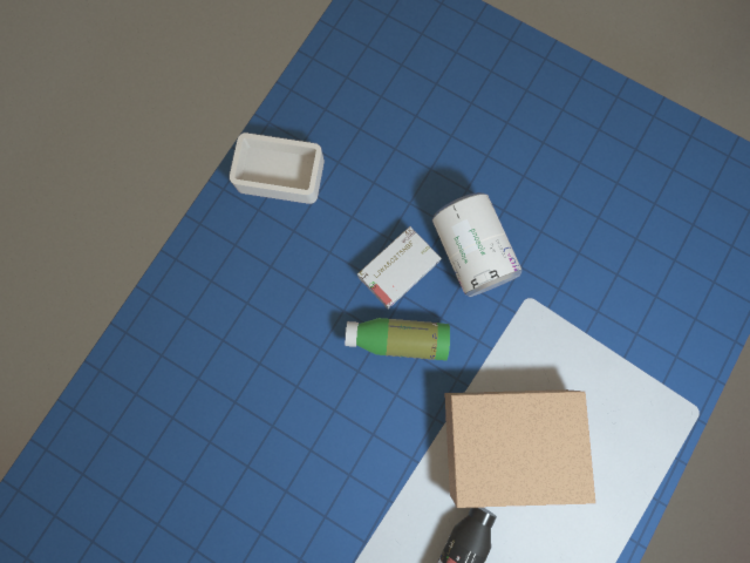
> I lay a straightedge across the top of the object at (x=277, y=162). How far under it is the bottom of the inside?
around 3 centimetres
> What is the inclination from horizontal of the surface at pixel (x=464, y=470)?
around 0°
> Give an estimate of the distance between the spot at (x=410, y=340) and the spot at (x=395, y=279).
around 8 centimetres
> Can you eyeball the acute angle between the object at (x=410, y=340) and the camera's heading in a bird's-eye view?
around 85°
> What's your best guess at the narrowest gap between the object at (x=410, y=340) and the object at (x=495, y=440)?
around 4 centimetres
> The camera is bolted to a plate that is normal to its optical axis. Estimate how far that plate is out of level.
around 10°
